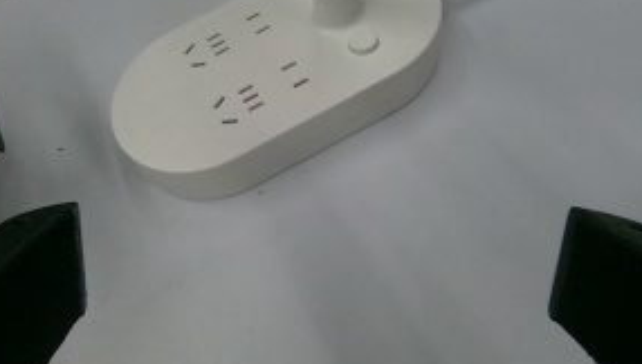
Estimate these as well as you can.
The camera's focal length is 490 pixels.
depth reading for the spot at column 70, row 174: 0.27 m
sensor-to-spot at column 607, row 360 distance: 0.09 m
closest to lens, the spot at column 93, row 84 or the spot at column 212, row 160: the spot at column 212, row 160
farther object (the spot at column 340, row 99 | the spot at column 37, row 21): the spot at column 37, row 21
